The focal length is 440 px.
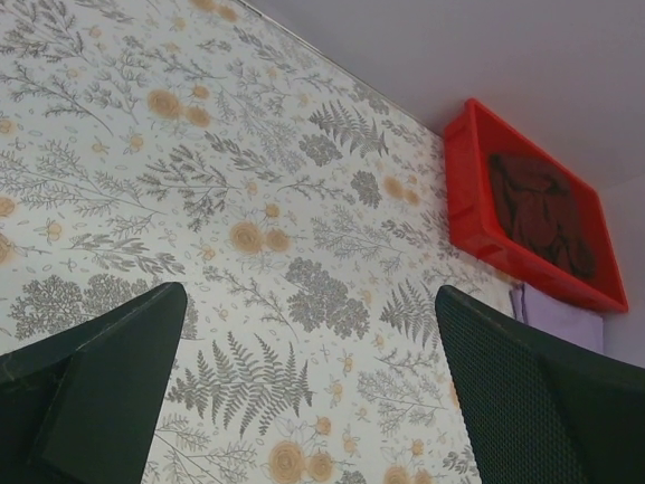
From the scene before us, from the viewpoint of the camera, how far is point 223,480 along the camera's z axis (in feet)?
1.272

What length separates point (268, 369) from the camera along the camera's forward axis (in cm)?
45.3

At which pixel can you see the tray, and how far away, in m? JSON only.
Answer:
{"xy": [471, 192], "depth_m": 0.709}

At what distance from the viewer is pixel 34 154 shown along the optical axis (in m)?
0.394

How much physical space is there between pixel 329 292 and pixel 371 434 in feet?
0.553

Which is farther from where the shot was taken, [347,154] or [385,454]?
[347,154]

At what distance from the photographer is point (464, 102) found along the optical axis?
80.9 centimetres

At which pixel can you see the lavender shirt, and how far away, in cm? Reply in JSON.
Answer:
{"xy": [560, 316], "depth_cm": 80.1}

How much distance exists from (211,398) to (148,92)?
34.2 centimetres

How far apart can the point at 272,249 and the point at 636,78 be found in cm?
68.7

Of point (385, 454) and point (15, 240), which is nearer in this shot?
point (15, 240)

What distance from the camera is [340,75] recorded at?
2.364 feet

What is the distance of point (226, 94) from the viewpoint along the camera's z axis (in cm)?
56.0

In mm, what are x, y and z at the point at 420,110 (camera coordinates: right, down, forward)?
(186, -250, 833)

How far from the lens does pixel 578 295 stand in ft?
2.668

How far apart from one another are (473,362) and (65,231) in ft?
1.266

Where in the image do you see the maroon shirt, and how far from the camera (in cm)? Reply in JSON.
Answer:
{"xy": [538, 208], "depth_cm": 87.1}

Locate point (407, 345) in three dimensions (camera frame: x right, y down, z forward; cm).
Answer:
(11.2, 13.7, 58.1)

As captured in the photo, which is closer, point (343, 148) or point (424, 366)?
point (424, 366)

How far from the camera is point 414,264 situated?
65.0 cm
